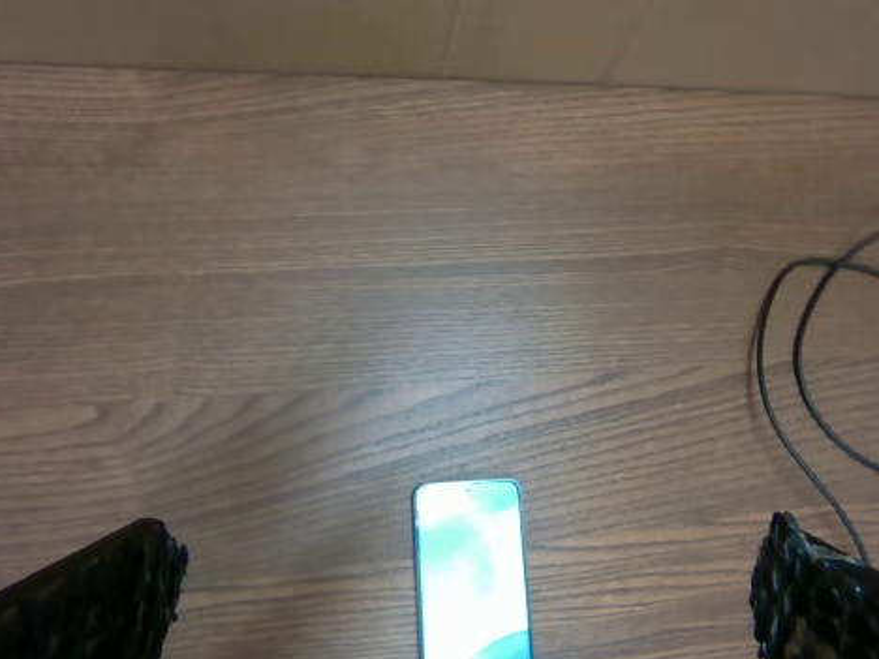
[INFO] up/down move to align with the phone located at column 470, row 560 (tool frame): 25 centimeters down
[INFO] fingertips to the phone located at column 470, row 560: 35 centimeters
